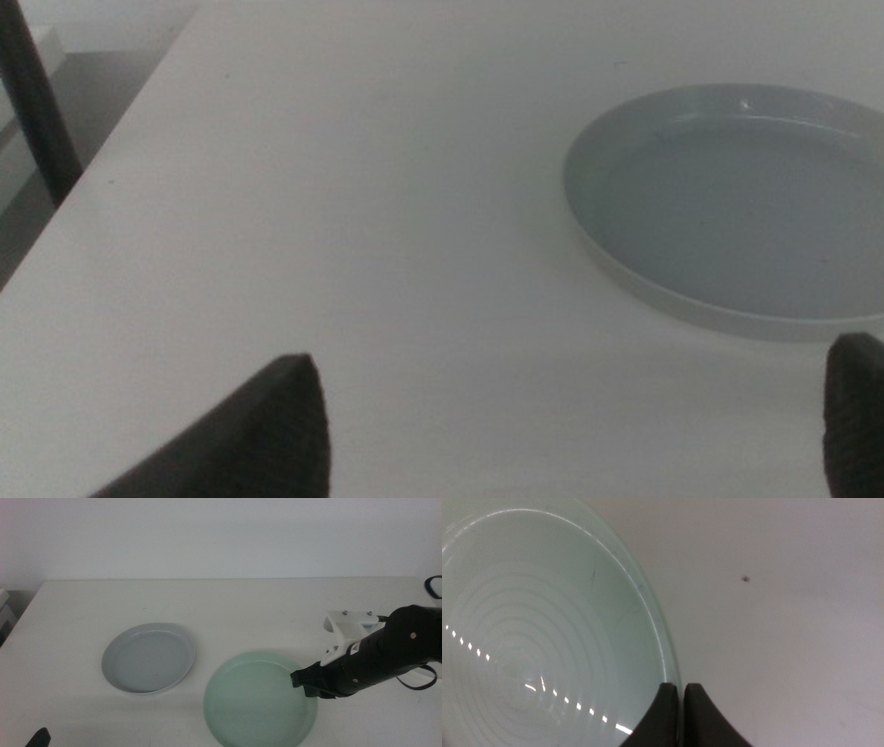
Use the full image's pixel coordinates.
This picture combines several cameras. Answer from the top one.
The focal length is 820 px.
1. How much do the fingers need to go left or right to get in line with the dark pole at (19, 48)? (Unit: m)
left 0.25 m
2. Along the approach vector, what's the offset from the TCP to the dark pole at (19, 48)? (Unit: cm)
28 cm
